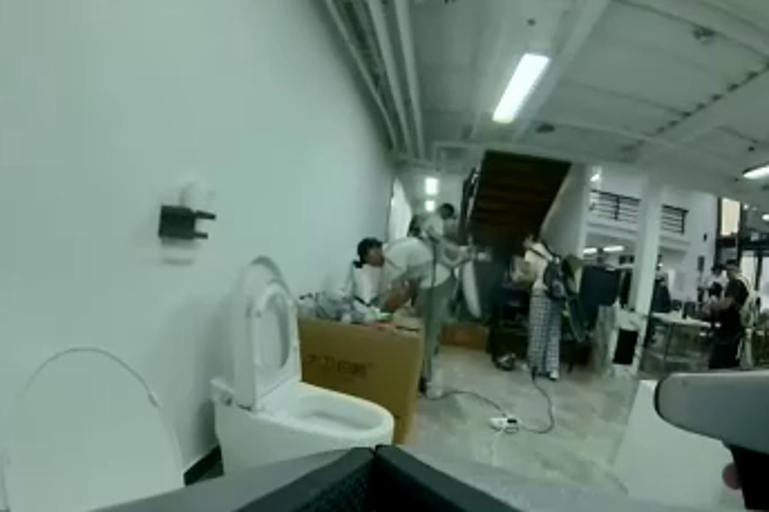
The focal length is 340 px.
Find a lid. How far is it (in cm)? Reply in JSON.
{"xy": [260, 309], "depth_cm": 116.5}
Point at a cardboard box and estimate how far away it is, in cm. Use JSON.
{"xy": [369, 363], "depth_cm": 175.2}
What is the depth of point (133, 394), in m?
0.55
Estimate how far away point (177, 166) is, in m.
0.98
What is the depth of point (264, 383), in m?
1.19
